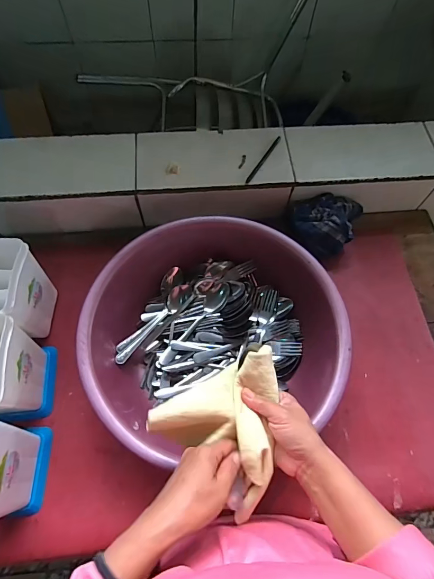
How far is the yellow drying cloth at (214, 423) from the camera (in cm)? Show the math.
Opposite edges: (247, 353), (246, 521)
Physical size across the line of sight ~ 18.4 cm
Size in pixels = sqrt((247 - 246)**2 + (521 - 353)**2) = 168 px
Focal length ~ 350 px
Depth = focal length * physical size / size in pixels = 350 * 18.4 / 168 = 38.3 cm
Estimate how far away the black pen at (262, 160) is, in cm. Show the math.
Opposite edges: (280, 136), (245, 184)
Physical size across the line of sight ~ 11.6 cm
Size in pixels = sqrt((280 - 245)**2 + (184 - 136)**2) = 59 px
Depth = focal length * physical size / size in pixels = 350 * 11.6 / 59 = 68.8 cm
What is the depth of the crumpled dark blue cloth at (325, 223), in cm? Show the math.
Opposite edges: (287, 213), (362, 213)
Physical size across the line of sight ~ 14.9 cm
Size in pixels = 362 - 287 = 75 px
Depth = focal length * physical size / size in pixels = 350 * 14.9 / 75 = 69.5 cm
